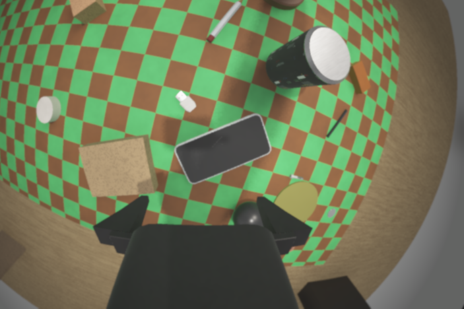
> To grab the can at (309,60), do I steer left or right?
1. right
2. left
1
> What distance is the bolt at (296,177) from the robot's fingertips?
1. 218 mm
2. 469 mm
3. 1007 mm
1
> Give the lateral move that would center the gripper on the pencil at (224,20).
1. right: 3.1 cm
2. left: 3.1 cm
1
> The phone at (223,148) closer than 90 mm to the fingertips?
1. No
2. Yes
1
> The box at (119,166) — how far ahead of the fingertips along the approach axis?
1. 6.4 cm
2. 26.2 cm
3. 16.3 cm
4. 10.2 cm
4
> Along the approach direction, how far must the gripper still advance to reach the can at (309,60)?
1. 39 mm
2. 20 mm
1
